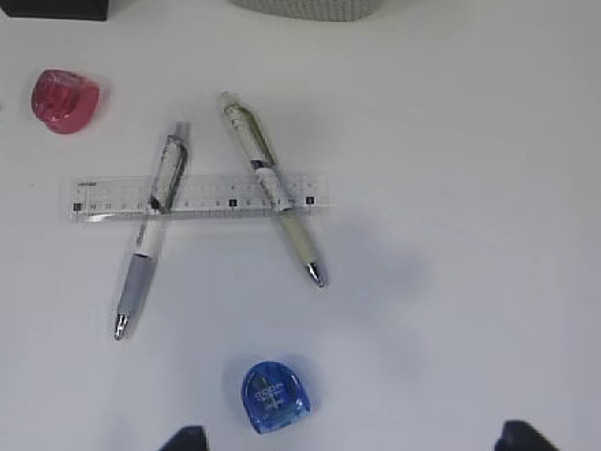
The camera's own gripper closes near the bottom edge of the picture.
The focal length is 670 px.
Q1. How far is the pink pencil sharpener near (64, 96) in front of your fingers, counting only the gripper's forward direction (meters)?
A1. 0.364 m

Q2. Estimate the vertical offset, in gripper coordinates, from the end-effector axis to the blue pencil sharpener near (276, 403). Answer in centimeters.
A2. 14.7 cm down

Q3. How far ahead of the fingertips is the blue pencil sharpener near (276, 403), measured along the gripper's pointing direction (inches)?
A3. 9.4 in

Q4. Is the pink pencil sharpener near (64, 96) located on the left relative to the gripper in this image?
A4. yes

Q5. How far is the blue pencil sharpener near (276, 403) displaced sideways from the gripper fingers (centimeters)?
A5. 3.8 cm to the left

